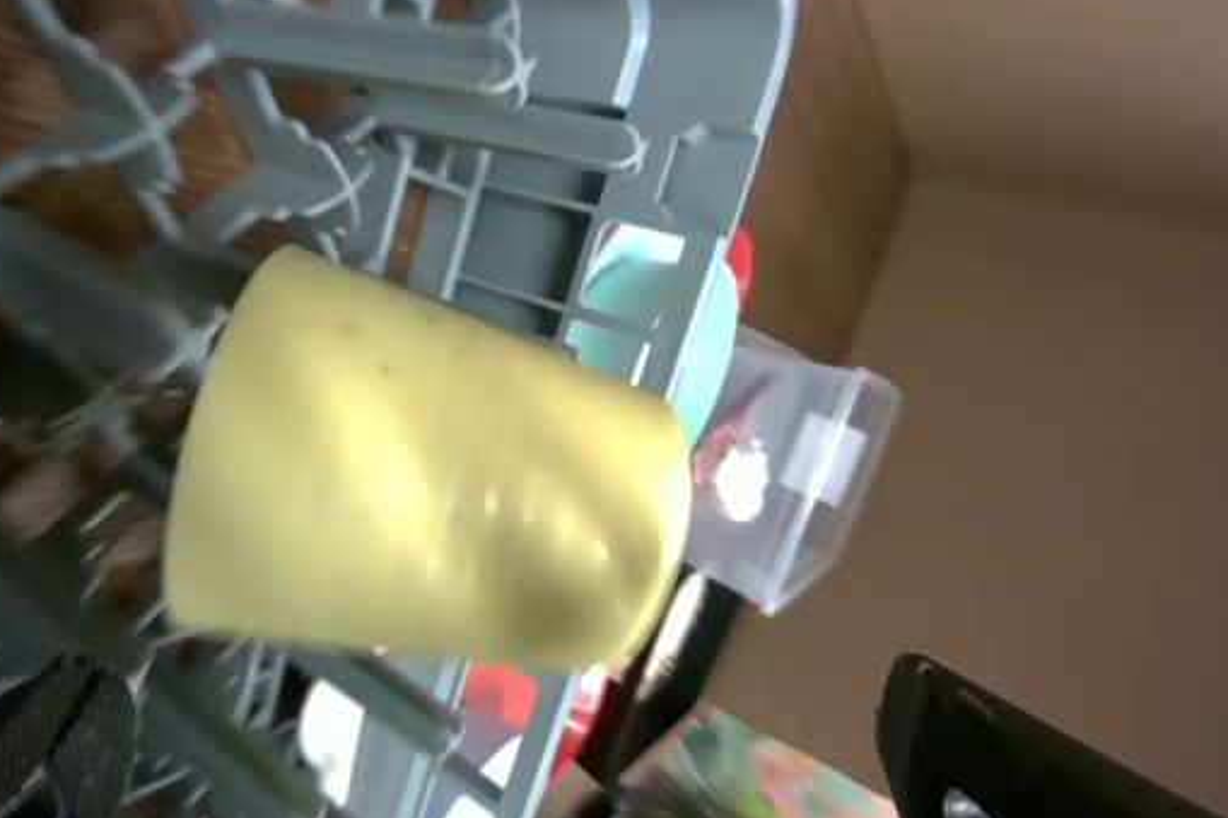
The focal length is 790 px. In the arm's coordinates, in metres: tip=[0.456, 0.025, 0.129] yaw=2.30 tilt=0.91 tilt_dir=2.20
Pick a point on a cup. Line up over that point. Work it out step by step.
Cup: at (420, 464)
Where the gripper would land: (206, 505)
Offset right in the picture: about 0.024 m
Offset up in the picture: about 0.006 m
Picture right, in the arm's axes = (cos(yaw), sin(yaw)) = (cos(2.30), sin(2.30)) = (-0.666, 0.746)
Picture up, in the arm's axes = (-sin(yaw), cos(yaw)) = (-0.746, -0.666)
Move = offset right * picture right + offset up * picture up = 0.024 * (-0.666, 0.746) + 0.006 * (-0.746, -0.666) = (-0.020, 0.014) m
Target = tip + move = (0.456, 0.025) + (-0.020, 0.014) = (0.436, 0.039) m
Distance to move = sqrt((-0.020)^2 + 0.014^2) = 0.024 m
Lined up before the move (within 0.02 m)? 0.024 >= 0.02, so no
